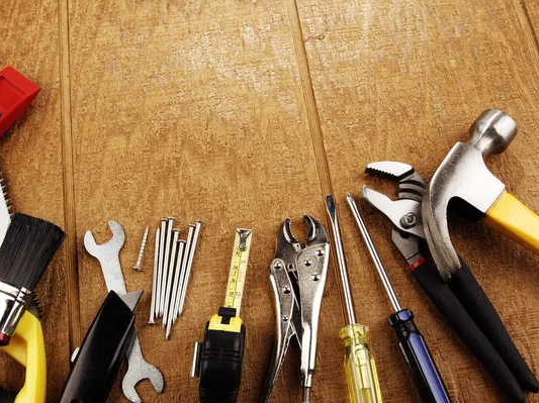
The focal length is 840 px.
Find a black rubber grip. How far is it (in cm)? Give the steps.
Pixel: (491, 324)
Edge pixels: (459, 258), (535, 392)
Span in the image = sqrt((535 - 459)^2 + (392 - 258)^2) = 154 px
Physical span: about 12.1 cm
Depth = focal length * physical span / span in the image = 840 * 12.1 / 154 = 66.0 cm
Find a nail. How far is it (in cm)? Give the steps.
Pixel: (182, 274)
Edge pixels: (173, 323), (192, 224)
Span in the image = sqrt((192 - 173)^2 + (323 - 224)^2) = 101 px
Physical span: about 8.3 cm
Depth = focal length * physical span / span in the image = 840 * 8.3 / 101 = 69.0 cm
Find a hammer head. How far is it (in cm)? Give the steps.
Pixel: (464, 185)
Edge pixels: (432, 256), (499, 110)
Span in the image = sqrt((499 - 432)^2 + (256 - 110)^2) = 161 px
Physical span: about 13.0 cm
Depth = focal length * physical span / span in the image = 840 * 13.0 / 161 = 67.8 cm
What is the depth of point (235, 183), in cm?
73.2
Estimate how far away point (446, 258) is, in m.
0.67
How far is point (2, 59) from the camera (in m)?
0.78
